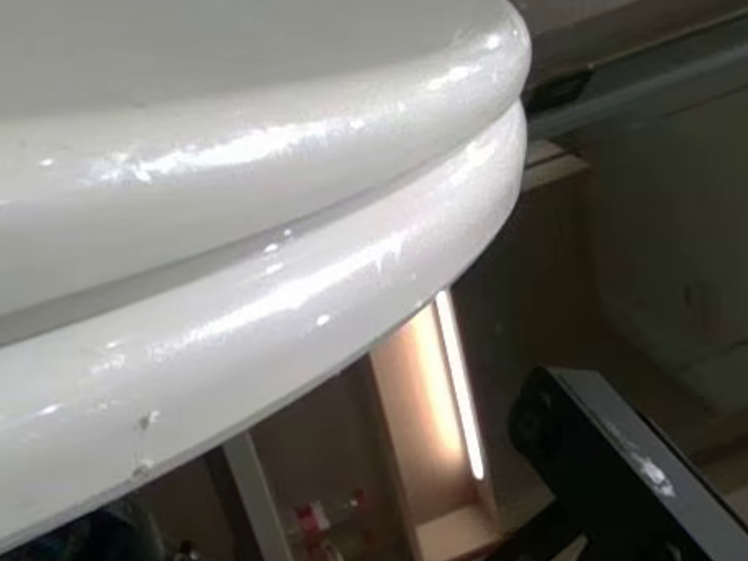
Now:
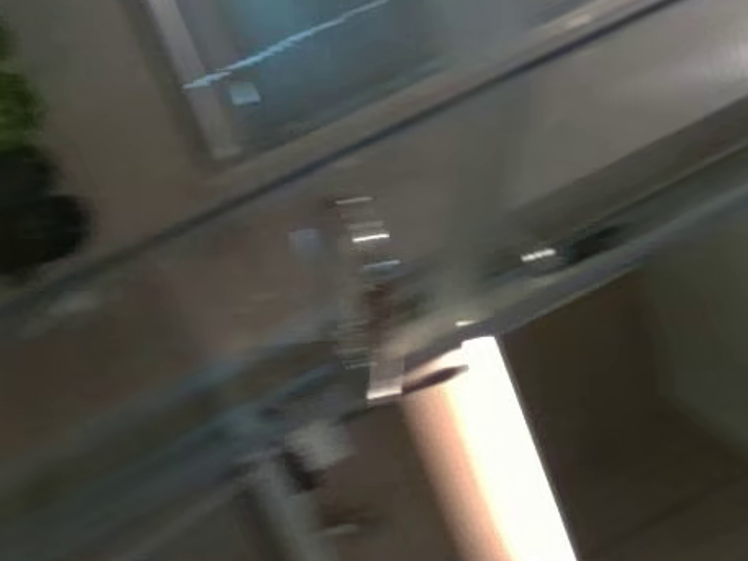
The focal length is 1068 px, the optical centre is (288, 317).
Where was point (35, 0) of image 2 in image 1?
out of view
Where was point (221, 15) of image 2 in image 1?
out of view
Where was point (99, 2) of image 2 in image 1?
out of view
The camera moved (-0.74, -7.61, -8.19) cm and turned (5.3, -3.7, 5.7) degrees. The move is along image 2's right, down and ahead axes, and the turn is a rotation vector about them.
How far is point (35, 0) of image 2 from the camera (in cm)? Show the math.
Same point in image 1: out of view, so can't triangulate
Depth by eye ≈ 161.1 cm
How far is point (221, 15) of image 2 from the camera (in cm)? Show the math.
Same point in image 1: out of view, so can't triangulate
Depth by eye ≈ 169.2 cm
